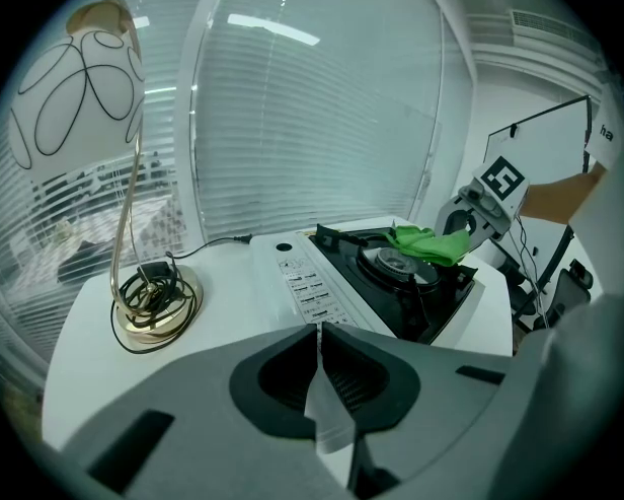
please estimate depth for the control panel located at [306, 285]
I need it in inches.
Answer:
6.1 in
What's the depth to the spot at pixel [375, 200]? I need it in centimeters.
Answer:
61.8 cm
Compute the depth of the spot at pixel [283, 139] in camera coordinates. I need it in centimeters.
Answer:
33.1 cm
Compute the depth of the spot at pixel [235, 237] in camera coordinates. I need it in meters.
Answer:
0.358 m
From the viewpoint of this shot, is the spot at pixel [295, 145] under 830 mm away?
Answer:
yes
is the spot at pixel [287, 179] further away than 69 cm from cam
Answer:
no
